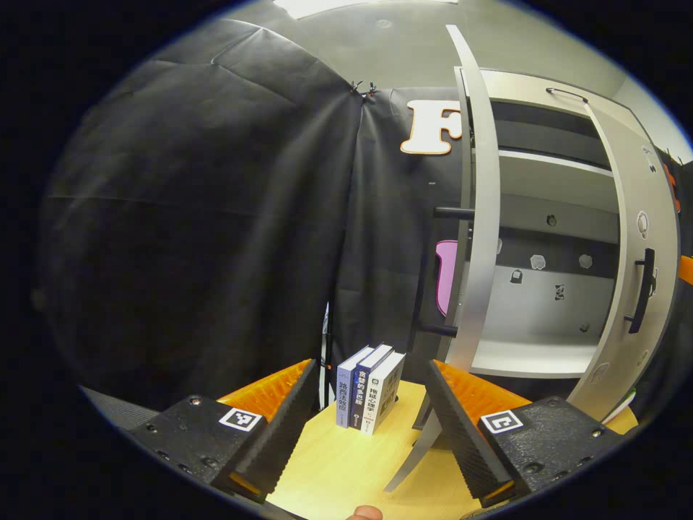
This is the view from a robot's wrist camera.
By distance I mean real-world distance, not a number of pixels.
The vector from point x=343, y=228 to point x=263, y=124 has a length of 18.3 inches.
The z-distance from the camera to point x=263, y=124 is 17.6 inches.
From the lens, point x=502, y=132 is about 16.6 inches away.
As the crow flies, point x=452, y=397 to point x=413, y=185 is 29.4 inches.
Looking at point x=343, y=311 and point x=452, y=397, the camera sits closer to point x=452, y=397.
